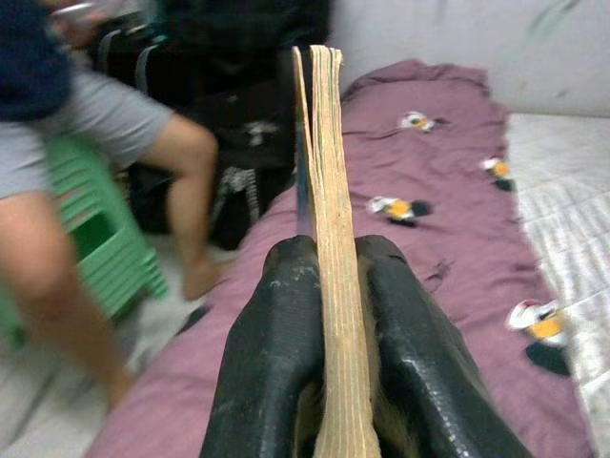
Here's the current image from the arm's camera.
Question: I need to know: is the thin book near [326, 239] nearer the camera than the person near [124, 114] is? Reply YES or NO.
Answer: YES.

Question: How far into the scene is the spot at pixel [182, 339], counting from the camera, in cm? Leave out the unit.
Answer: 53.3

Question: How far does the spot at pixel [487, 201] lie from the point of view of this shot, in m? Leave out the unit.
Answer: 0.781

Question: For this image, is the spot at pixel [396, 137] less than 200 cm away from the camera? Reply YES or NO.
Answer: YES.

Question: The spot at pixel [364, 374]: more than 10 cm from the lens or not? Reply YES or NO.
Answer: NO.

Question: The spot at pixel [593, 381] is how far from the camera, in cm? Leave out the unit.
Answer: 46.8

